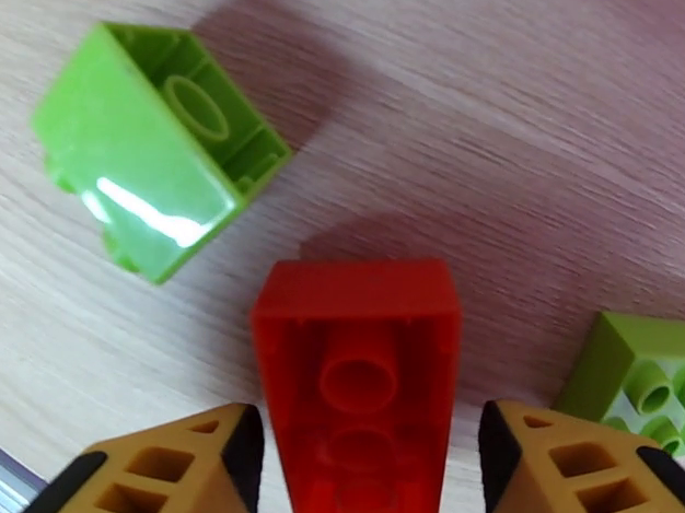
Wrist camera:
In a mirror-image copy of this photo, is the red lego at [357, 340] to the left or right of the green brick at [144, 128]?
left
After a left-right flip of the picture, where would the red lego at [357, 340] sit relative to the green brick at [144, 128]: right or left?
left
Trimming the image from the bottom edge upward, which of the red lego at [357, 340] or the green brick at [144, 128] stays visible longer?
the green brick
